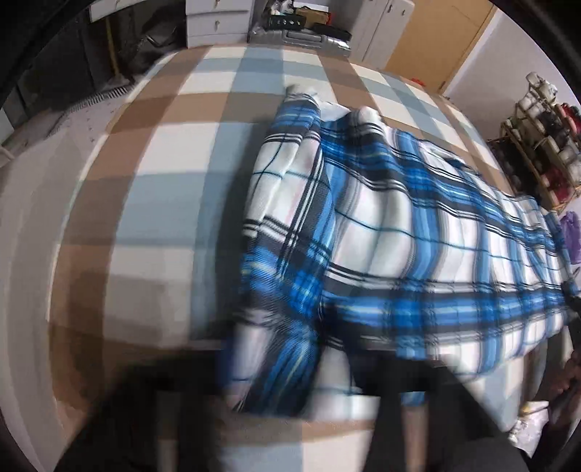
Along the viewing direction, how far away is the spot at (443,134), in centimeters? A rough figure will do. 28 cm.
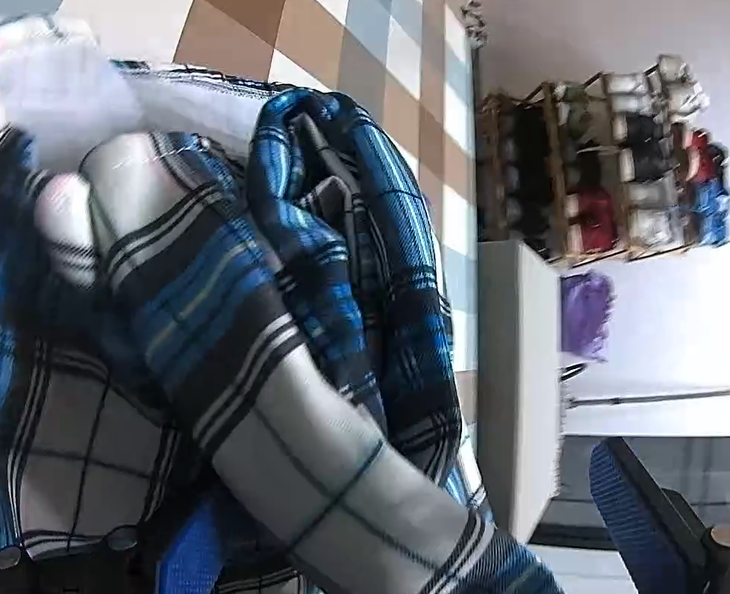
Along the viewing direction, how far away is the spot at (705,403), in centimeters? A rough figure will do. 124 cm.
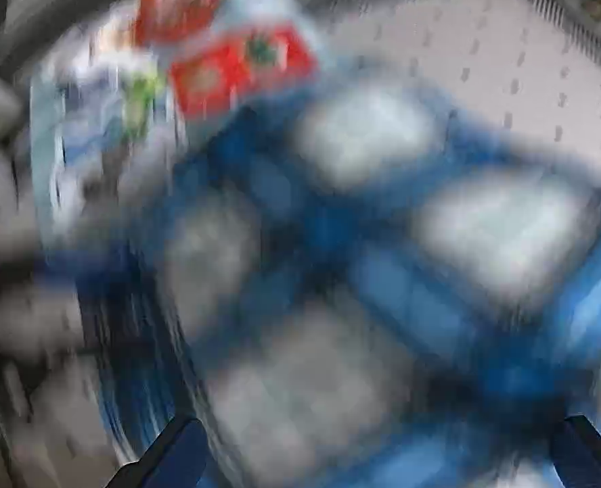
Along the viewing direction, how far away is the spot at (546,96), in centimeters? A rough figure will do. 84 cm.
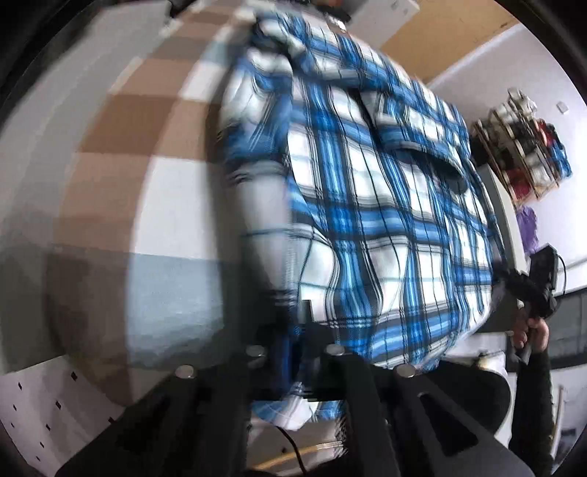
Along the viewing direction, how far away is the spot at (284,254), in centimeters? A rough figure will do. 11 cm.
